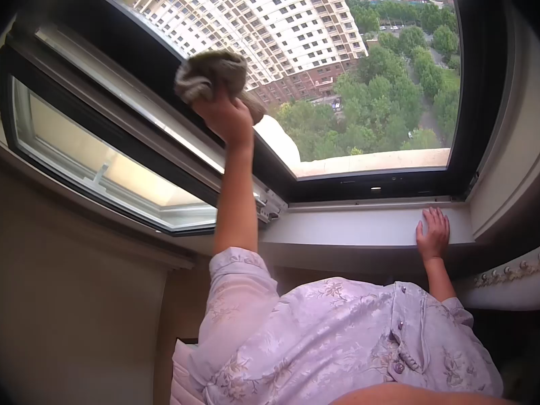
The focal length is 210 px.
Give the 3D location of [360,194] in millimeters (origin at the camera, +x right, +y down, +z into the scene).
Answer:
(262, -25, 569)

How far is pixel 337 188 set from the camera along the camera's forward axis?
587 mm

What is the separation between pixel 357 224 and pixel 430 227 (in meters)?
0.211

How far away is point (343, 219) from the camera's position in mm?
576

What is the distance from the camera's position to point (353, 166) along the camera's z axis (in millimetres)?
673

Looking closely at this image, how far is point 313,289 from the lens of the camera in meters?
0.282

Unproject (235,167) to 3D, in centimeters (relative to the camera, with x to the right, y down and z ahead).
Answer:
(-6.1, -6.2, 36.0)

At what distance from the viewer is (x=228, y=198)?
1.195ft

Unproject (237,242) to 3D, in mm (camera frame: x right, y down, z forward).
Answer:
(-57, 69, 360)

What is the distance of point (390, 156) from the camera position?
2.047 ft

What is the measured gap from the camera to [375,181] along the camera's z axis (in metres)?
0.540

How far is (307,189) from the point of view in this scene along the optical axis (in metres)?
0.617

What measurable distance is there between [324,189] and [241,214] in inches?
12.73

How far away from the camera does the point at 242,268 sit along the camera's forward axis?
31.1cm
